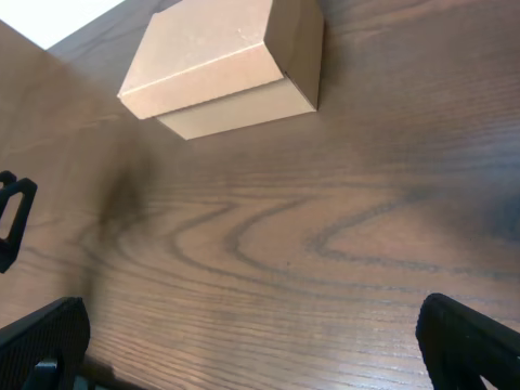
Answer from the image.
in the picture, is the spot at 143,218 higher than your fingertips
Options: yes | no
yes
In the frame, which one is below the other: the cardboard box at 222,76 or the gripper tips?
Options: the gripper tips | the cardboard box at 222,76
the gripper tips
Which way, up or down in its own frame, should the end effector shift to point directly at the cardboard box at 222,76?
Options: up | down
up
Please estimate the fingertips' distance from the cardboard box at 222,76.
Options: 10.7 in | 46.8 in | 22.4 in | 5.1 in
10.7 in
